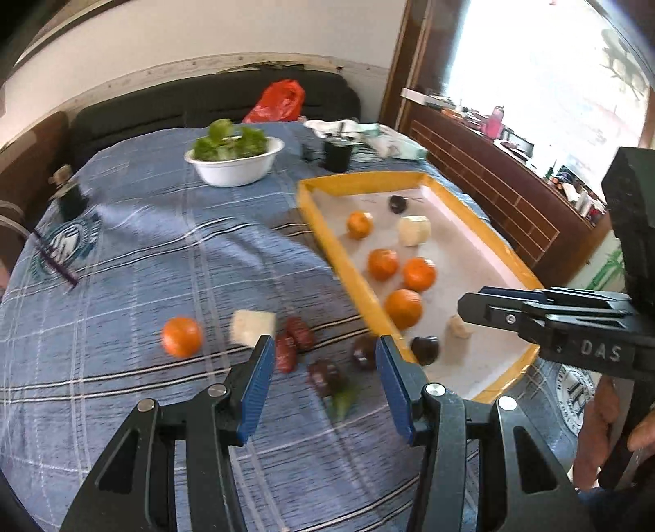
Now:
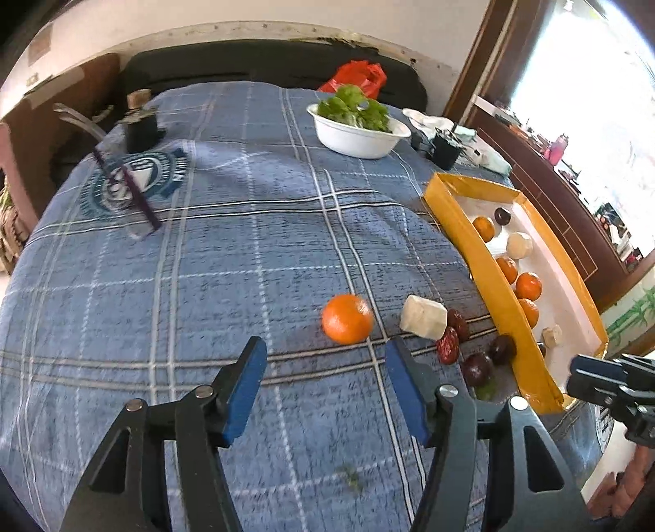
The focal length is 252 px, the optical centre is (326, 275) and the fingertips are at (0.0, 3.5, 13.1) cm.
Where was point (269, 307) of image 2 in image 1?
[138, 333]
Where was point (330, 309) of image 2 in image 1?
[165, 331]
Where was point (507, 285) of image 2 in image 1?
[358, 281]
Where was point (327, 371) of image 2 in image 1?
[172, 381]
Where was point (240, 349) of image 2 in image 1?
[118, 366]
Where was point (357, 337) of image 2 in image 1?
[188, 352]
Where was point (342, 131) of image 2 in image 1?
[212, 167]
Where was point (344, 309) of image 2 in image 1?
[175, 330]
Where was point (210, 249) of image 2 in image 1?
[106, 295]
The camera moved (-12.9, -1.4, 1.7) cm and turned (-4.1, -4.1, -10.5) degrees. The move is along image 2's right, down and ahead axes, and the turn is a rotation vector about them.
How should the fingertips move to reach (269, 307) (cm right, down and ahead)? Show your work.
Match in image 1: (138, 333)
Lens distortion: too large to triangulate
Estimated depth ≈ 18.2 cm
Right of the camera = (x − centre x) × depth / focal length = (269 − 326) × 18.2 / 252 = -4.1 cm
Down from the camera = (y − centre y) × depth / focal length = (307 − 275) × 18.2 / 252 = 2.3 cm
Offset = (right, down, depth) − fingertips = (-4.1, 2.3, 18.2) − (0.0, 3.5, 13.1) = (-4.1, -1.2, 5.1) cm
Would the fingertips close on that exact spot? no
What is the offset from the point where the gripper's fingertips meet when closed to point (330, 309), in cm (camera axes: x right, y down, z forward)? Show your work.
Match in image 1: (165, 331)
Lens distortion: too large to triangulate
Estimated depth ≈ 16.8 cm
Right of the camera = (x − centre x) × depth / focal length = (330 − 326) × 16.8 / 252 = 0.3 cm
Down from the camera = (y − centre y) × depth / focal length = (309 − 275) × 16.8 / 252 = 2.3 cm
Offset = (right, down, depth) − fingertips = (0.3, 2.3, 16.8) − (0.0, 3.5, 13.1) = (0.3, -1.2, 3.7) cm
Would the fingertips close on that exact spot? no
